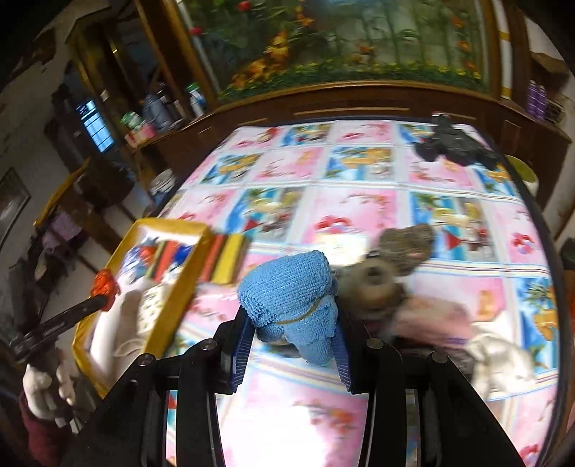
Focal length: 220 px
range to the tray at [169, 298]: 26.0 cm
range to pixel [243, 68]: 102.5 cm
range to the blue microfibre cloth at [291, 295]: 9.6 cm
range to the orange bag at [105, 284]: 22.7 cm
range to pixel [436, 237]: 25.9 cm
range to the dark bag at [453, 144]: 33.0 cm
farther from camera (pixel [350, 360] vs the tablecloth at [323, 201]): the tablecloth at [323, 201]
